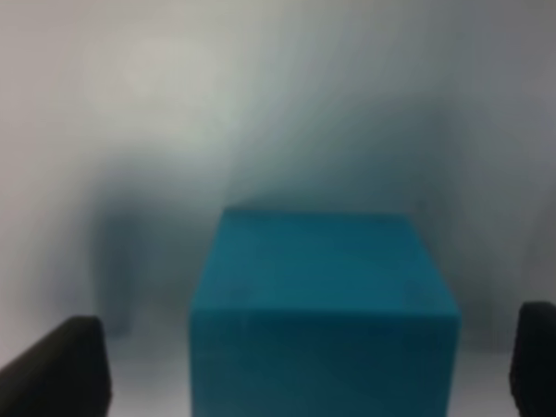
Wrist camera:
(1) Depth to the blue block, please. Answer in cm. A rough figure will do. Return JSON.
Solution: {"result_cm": 9}
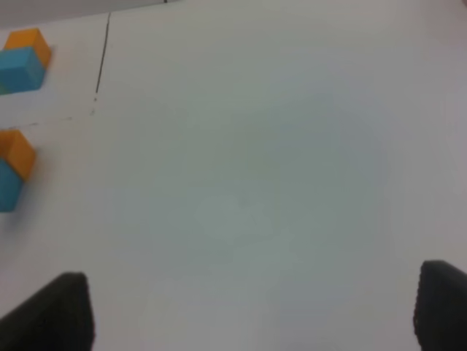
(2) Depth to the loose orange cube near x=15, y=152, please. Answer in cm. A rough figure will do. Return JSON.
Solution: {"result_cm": 42}
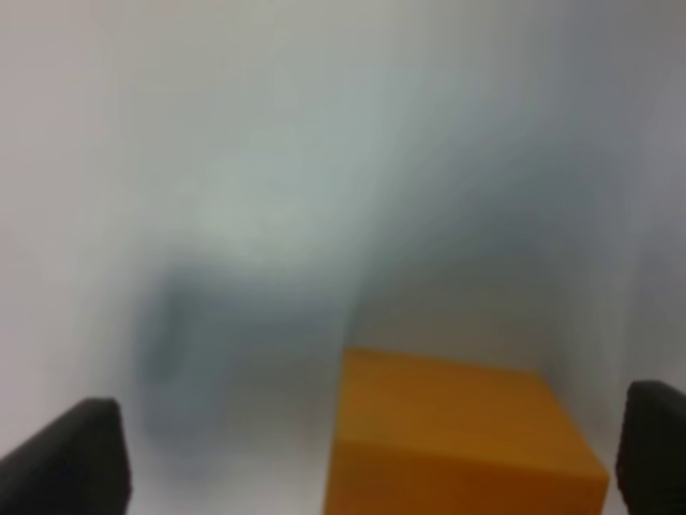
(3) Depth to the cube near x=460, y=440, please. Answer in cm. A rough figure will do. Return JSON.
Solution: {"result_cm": 11}
